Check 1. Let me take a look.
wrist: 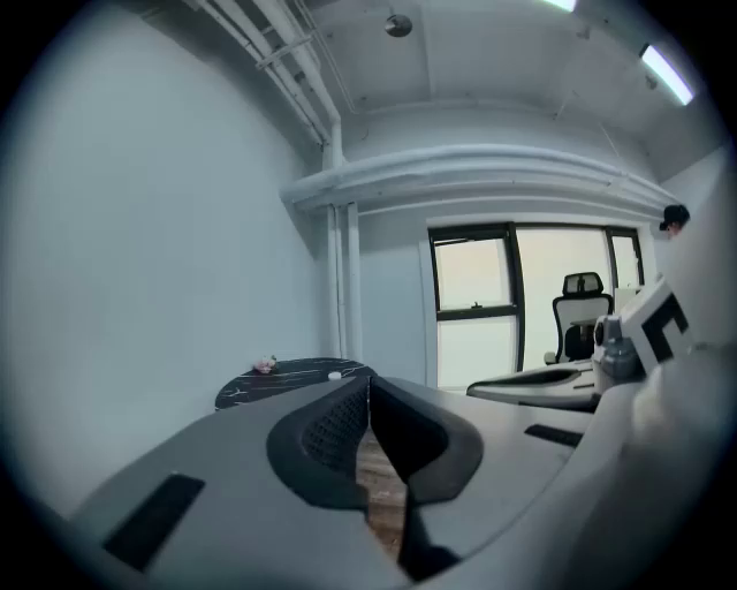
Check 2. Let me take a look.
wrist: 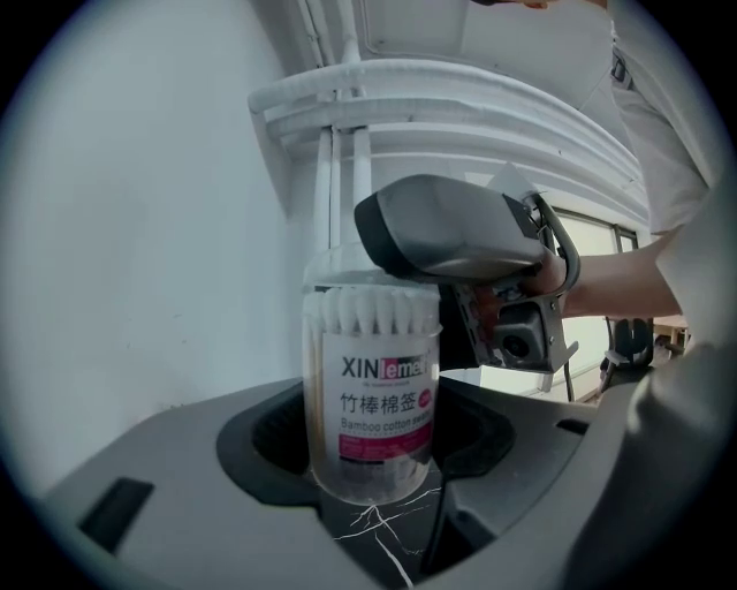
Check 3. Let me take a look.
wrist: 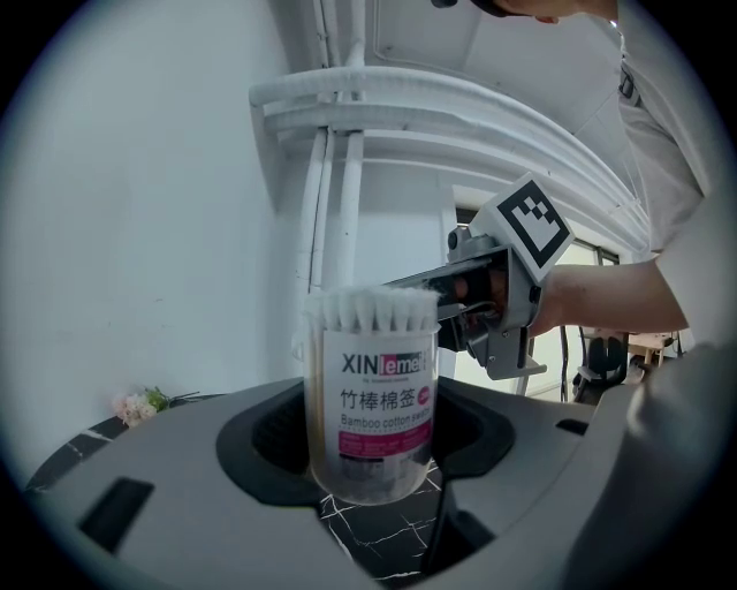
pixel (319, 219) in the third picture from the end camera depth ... 6.1 ft.
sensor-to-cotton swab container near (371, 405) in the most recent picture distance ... 0.2 ft.
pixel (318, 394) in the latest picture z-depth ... 0.2 ft.
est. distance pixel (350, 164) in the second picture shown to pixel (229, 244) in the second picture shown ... 2.8 ft.
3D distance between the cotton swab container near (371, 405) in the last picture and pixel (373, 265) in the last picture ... 3.3 ft.
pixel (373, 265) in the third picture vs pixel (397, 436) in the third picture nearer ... Pixel (397, 436) in the third picture.
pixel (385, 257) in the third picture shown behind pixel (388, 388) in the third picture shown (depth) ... 3.2 ft.
